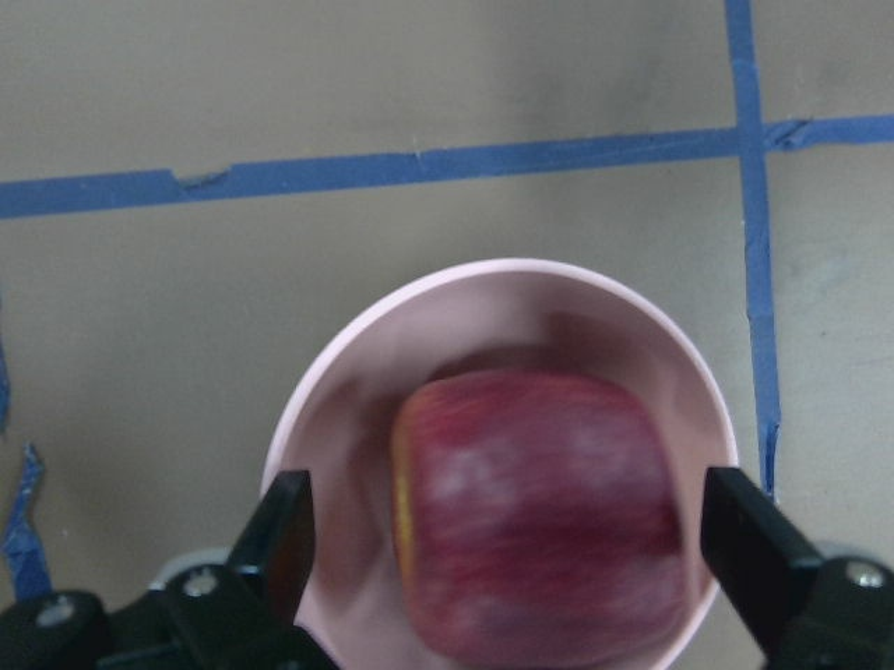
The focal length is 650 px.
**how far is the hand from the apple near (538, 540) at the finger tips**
0.018 metres

